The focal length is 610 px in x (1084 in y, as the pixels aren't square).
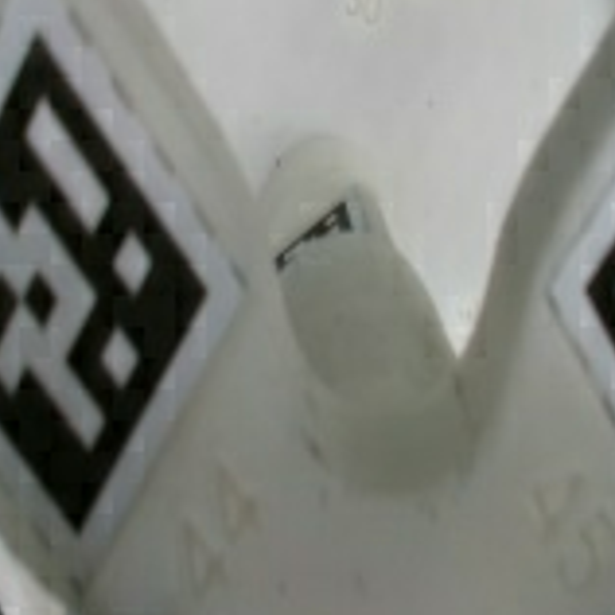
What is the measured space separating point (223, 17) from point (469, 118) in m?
0.068

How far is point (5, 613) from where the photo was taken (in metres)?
0.184

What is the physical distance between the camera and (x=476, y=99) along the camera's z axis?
16.6cm

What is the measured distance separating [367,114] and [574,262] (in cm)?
11.2

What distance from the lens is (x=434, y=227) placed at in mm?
173

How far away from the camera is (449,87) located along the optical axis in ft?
0.541

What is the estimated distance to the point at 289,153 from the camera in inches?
6.49

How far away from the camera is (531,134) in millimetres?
169

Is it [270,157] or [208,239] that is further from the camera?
[270,157]

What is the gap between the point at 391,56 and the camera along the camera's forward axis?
0.532 ft

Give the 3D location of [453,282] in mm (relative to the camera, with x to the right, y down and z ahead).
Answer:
(42, -4, 176)

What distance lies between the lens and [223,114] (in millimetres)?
162

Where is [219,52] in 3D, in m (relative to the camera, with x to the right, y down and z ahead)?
(-0.023, -0.037, 0.159)

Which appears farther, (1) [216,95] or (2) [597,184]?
(1) [216,95]

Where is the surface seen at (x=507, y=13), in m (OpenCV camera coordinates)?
(0.054, -0.044, 0.161)

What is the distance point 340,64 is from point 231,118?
0.030m

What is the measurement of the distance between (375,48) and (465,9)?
0.081 ft

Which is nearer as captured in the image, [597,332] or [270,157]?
[597,332]

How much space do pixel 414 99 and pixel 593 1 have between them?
5.0 cm

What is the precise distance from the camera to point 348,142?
166 millimetres
